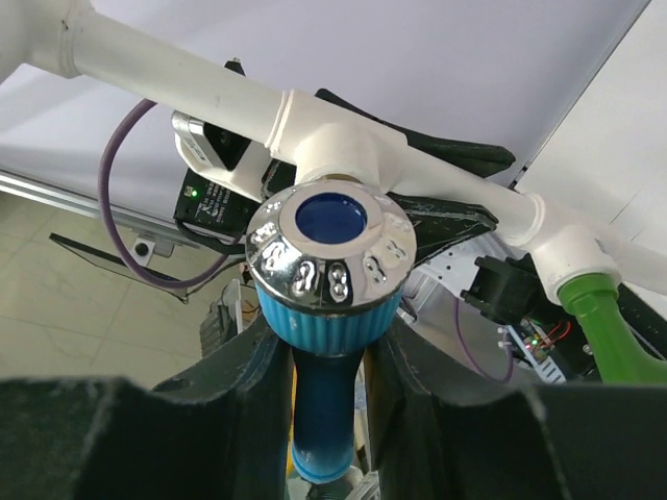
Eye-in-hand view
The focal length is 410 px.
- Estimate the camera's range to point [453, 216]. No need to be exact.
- 20 centimetres
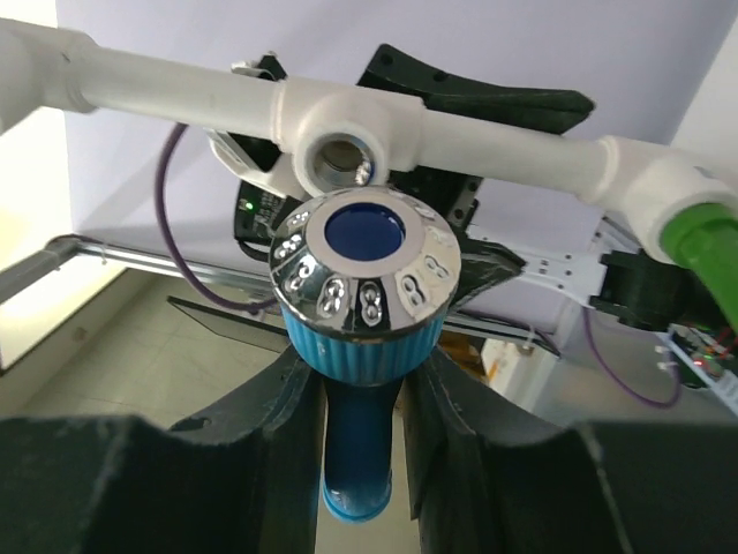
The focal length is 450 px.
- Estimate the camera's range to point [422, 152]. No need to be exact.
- 22 centimetres
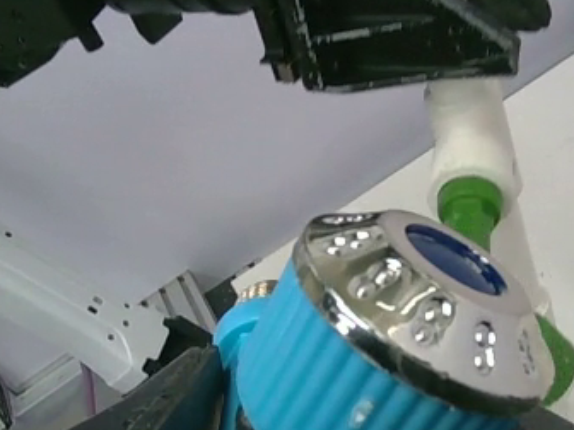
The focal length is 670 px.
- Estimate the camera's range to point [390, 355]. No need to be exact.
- 8 centimetres
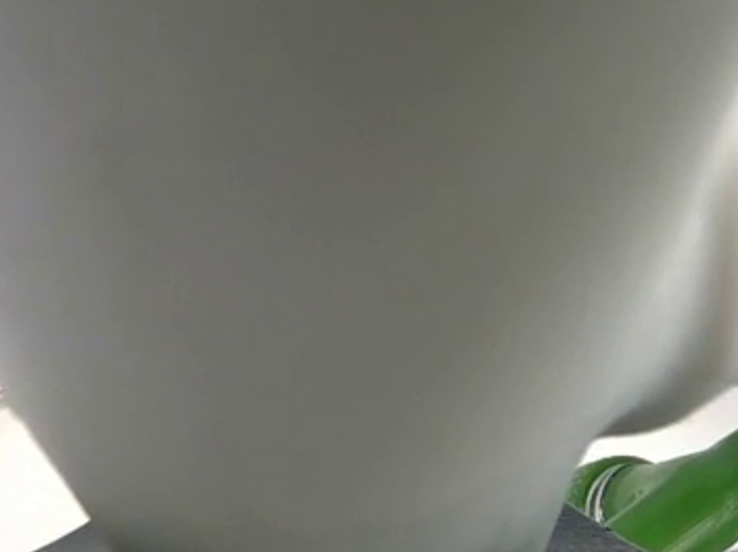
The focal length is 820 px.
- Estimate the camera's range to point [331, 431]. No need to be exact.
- 5 centimetres
